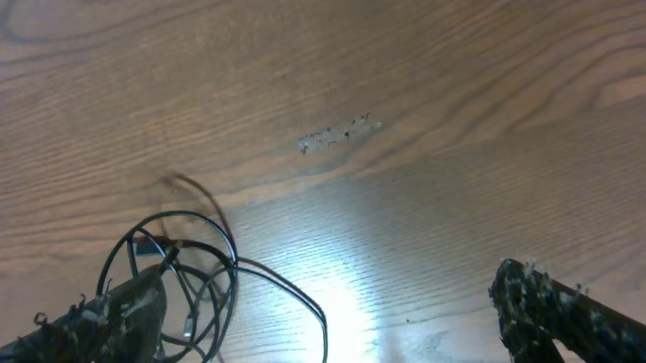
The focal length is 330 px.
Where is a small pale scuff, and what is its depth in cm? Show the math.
Position in the image: (338, 133)
Edges: (298, 148), (371, 122)
Size in the image = √((371 − 298)² + (148 − 122)²) = 77 px
True size ≈ 7.4 cm
Depth = focal length × true size ÷ size in the image = 330 × 7.4 ÷ 77 = 31.7 cm
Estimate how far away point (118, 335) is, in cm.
7.5
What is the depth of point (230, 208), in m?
0.34
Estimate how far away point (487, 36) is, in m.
0.29
